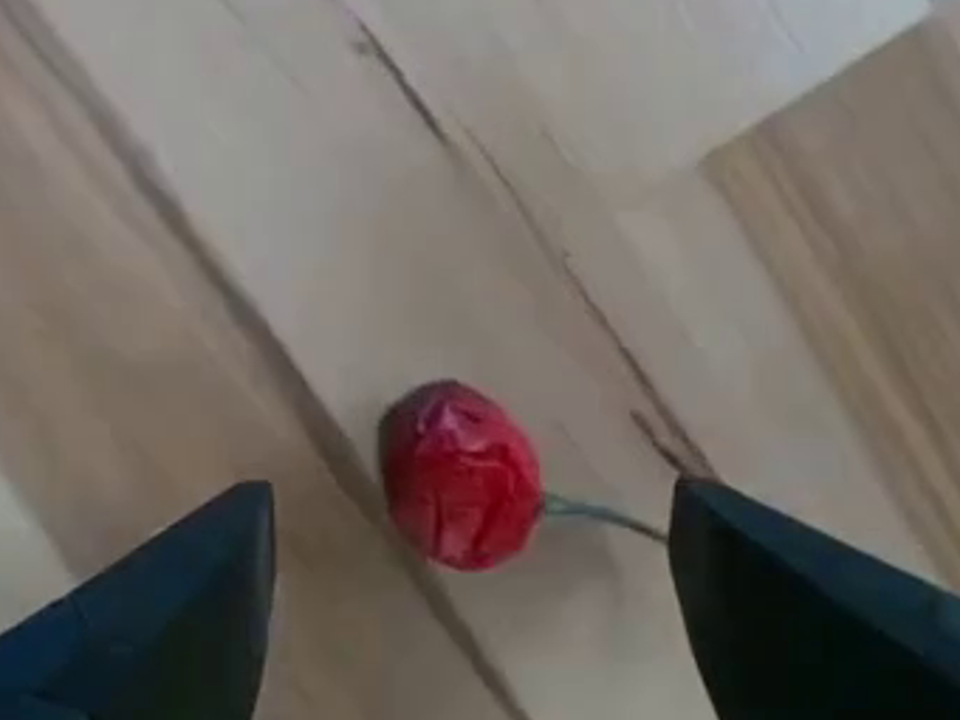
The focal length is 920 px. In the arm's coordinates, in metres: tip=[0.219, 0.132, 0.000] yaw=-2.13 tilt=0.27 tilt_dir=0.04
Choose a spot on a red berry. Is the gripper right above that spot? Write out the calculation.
Red berry: at (458, 458)
Spot straight below the gripper: (483, 517)
Offset right in the picture ≈ -0.003 m
Offset up in the picture ≈ 0.008 m
Picture right, in the arm's axes = (cos(yaw), sin(yaw)) = (cos(-2.13), sin(-2.13)) = (-0.531, -0.848)
Picture up, in the arm's axes = (-sin(yaw), cos(yaw)) = (0.848, -0.531)
Move = offset right × picture right + offset up × picture up = -0.003 × (-0.531, -0.848) + 0.008 × (0.848, -0.531) = (0.008, -0.002) m
New position = tip + move = (0.219, 0.132) + (0.008, -0.002) = (0.227, 0.130) m
Distance to move = √(0.008² + (-0.002)²) = 0.008 m
Lined up (within 0.02 m)? 0.008 < 0.02, so yes
